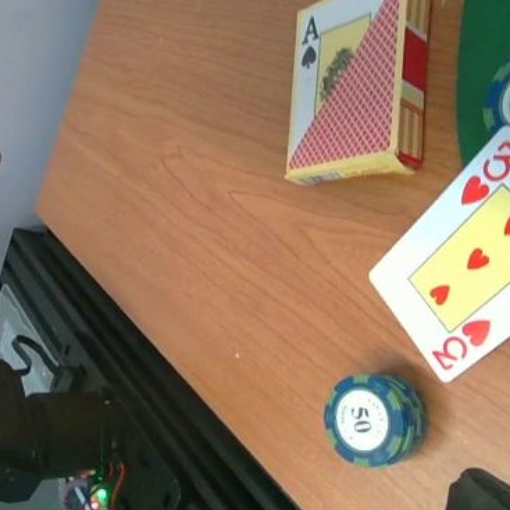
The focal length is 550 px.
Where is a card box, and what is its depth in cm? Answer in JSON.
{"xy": [359, 86], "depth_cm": 25.3}
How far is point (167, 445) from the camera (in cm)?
37.7
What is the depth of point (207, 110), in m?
0.371
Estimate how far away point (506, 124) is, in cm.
20.9
